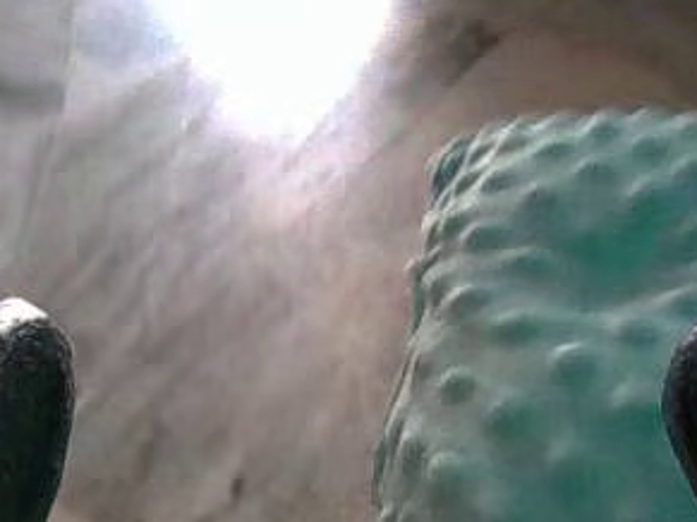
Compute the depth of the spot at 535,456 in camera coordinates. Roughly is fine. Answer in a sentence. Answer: From where the picture was taken, the spot at 535,456 is about 8 inches away.
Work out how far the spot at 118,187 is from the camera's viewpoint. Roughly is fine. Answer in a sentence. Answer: The spot at 118,187 lies at roughly 41 inches from the camera.
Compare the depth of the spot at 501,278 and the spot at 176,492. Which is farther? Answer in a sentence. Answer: Of the two, the spot at 501,278 and the spot at 176,492, the farther is the spot at 176,492.
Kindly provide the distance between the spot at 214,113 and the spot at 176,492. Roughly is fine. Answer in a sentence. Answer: The vector from the spot at 214,113 to the spot at 176,492 has a length of 21 inches.
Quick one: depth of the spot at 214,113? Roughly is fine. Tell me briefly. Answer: The spot at 214,113 sits 46 inches from the camera.
